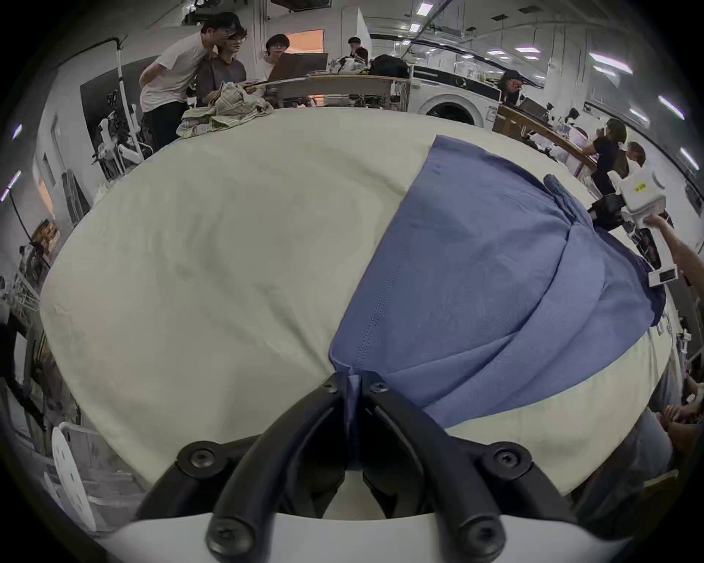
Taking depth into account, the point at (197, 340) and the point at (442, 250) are 19cm apart.
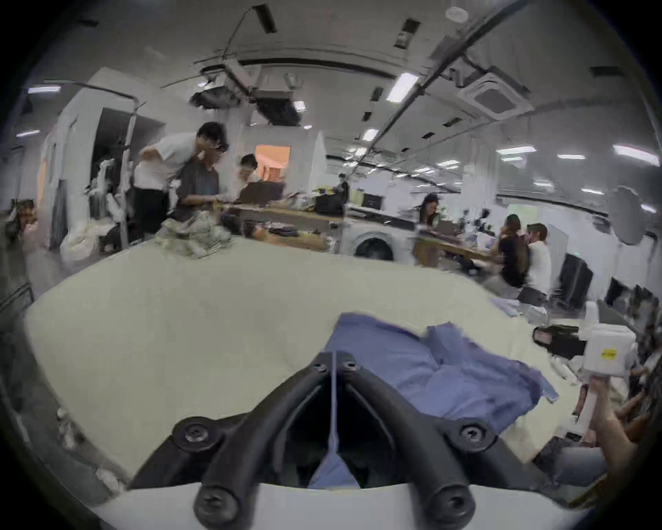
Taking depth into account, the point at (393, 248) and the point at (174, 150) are 191cm apart.
